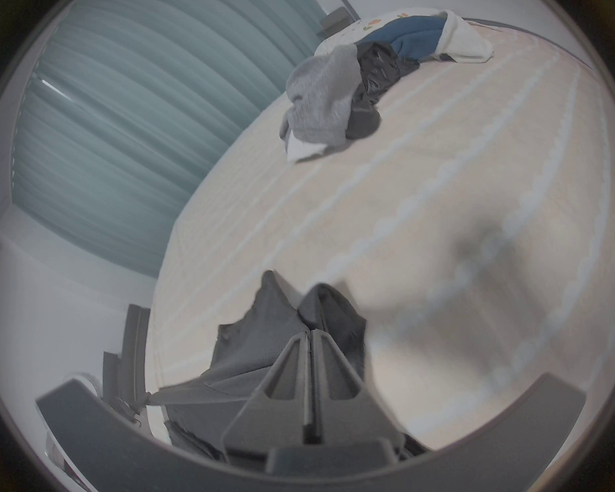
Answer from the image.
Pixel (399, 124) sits 0.187 m from the camera.
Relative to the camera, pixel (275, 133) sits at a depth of 0.466 m.
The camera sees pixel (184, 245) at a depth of 0.628 m.
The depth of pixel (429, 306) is 0.106 m.
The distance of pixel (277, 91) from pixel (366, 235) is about 1.466 m.
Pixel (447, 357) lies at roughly 0.084 m from the camera.
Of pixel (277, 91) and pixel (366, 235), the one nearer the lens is pixel (366, 235).
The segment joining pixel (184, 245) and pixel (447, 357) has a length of 0.826 m.
